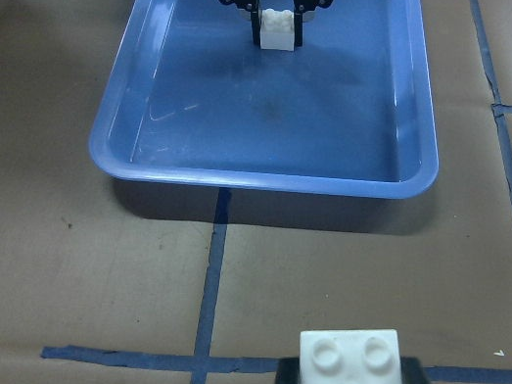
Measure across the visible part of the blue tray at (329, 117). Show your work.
Real size ~ 26.6 cm
Edge pixels: (105, 92), (430, 92)
Size in pixels = 430 - 105 = 325 px
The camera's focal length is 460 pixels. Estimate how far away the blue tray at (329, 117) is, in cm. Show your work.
Depth = focal length * real size / size in pixels = 460 * 26.6 / 325 = 37.6 cm
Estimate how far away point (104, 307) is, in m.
0.310
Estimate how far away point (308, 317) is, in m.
0.316
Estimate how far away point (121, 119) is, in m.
0.364
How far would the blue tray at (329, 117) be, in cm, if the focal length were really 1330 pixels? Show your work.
Depth = focal length * real size / size in pixels = 1330 * 26.6 / 325 = 108.9 cm
